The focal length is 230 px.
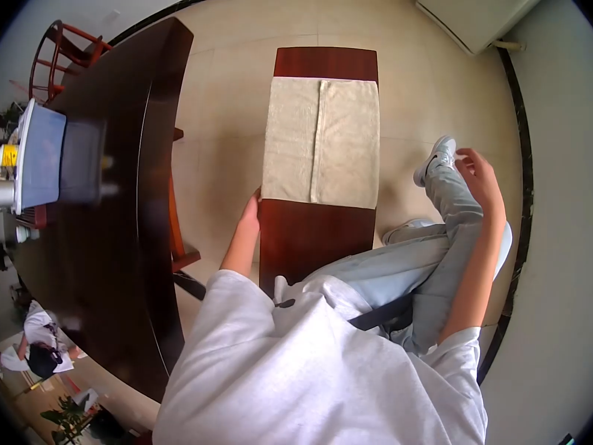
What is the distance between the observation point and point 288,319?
1.168 ft

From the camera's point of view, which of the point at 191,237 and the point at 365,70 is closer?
the point at 365,70

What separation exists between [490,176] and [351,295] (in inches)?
13.96

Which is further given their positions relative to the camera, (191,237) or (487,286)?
(191,237)

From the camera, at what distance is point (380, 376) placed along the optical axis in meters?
0.257

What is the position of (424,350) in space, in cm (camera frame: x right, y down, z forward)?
(26.7, 26.8, 36.8)

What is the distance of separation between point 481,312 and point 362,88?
0.576 m

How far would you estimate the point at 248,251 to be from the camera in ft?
1.706

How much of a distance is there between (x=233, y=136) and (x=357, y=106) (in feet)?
2.283

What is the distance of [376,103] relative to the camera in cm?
50.2

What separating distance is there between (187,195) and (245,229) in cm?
72.3

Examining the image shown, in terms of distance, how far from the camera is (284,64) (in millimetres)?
525

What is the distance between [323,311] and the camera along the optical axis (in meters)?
0.325

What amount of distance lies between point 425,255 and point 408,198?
606 mm

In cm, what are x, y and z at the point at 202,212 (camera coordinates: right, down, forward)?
(-47.6, -4.8, 109.3)

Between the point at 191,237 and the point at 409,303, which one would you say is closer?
the point at 409,303

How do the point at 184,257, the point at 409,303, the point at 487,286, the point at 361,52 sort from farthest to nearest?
the point at 184,257 > the point at 361,52 > the point at 409,303 > the point at 487,286

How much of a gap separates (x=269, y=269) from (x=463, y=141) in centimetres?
102.6

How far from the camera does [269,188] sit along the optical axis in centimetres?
57.3

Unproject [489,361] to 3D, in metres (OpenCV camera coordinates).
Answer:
(1.291, 0.941, 0.896)

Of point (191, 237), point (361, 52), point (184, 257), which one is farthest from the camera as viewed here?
point (191, 237)

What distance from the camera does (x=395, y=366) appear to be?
0.262 m

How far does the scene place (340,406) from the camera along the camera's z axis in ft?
0.693
